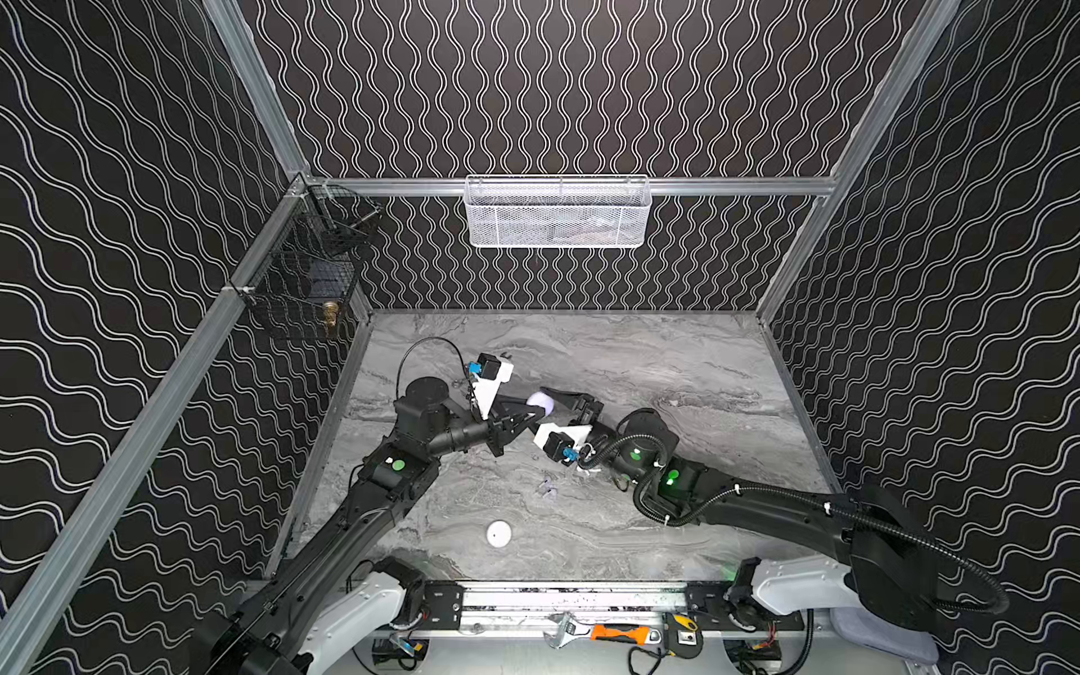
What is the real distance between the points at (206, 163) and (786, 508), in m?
0.979
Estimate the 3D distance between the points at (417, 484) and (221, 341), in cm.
42.1
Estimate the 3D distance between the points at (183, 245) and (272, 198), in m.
0.295
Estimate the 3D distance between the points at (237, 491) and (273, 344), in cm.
28.4
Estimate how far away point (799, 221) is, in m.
1.029
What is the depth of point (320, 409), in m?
1.044
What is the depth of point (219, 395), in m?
0.704
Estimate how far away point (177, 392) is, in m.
0.591
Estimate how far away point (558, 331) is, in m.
1.190
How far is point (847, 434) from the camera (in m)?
0.923
